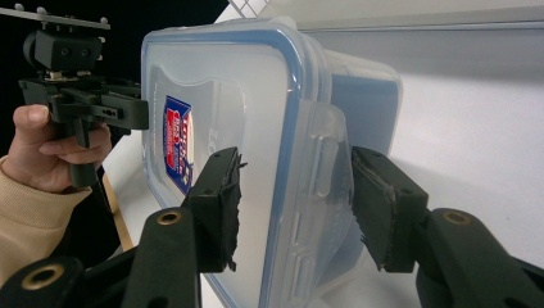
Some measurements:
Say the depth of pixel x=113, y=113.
21.7 centimetres
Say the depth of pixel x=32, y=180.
29.6 centimetres
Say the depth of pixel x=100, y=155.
28.0 centimetres
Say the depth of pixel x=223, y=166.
8.1 centimetres
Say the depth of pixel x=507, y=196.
12.9 centimetres
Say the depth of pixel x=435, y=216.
6.5 centimetres
